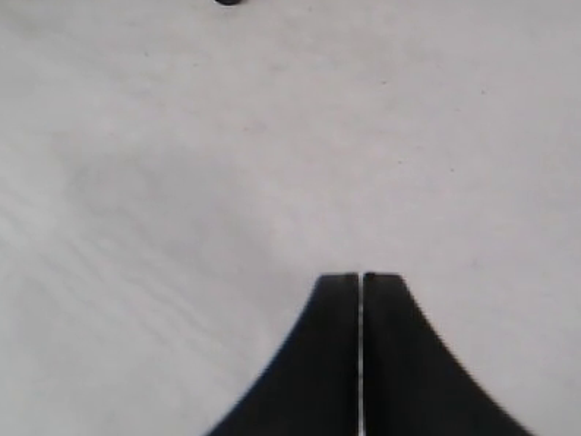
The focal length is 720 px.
the spot at pixel x=49, y=50 depth estimate - 435 millimeters
the spot at pixel x=510, y=207 camera distance - 377 millimeters
the spot at pixel x=201, y=97 camera distance - 416 millimeters
viewer distance to the spot at pixel x=439, y=31 - 419 millimeters
